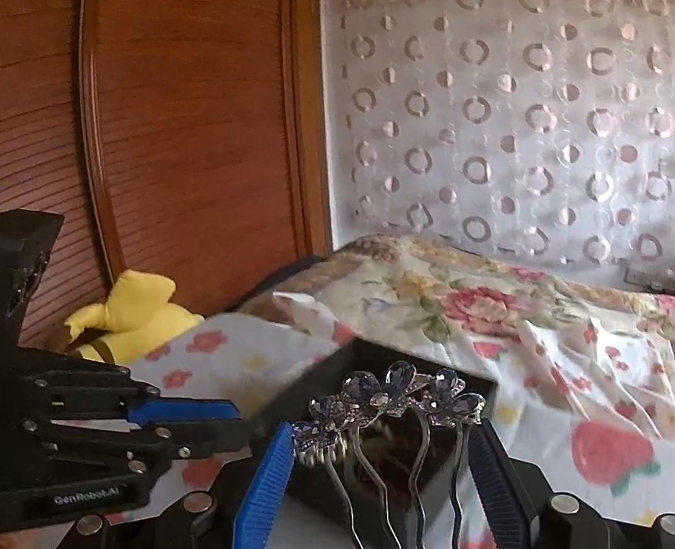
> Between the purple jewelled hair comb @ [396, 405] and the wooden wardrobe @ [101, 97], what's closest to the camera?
the purple jewelled hair comb
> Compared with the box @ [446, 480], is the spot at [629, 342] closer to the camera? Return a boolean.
false
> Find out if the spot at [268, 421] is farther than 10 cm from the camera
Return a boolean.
true
